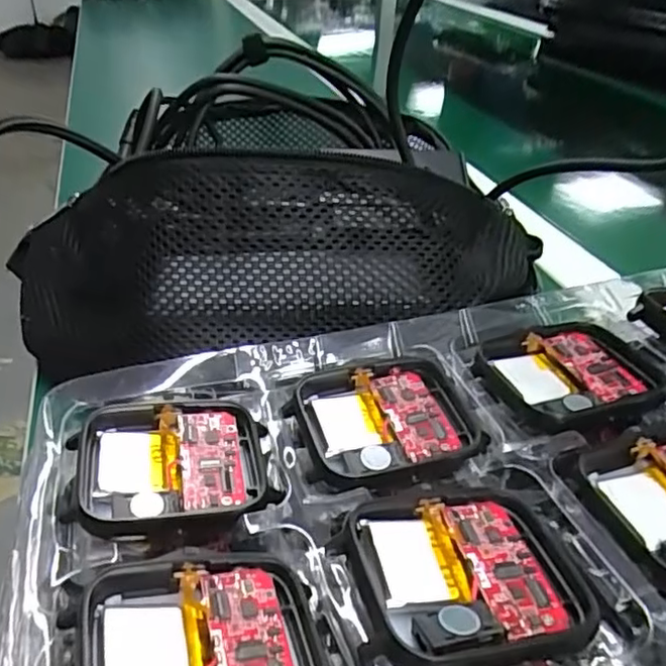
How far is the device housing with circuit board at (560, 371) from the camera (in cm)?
17.7
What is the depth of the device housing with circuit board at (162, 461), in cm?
15.3
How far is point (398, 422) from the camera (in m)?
0.16
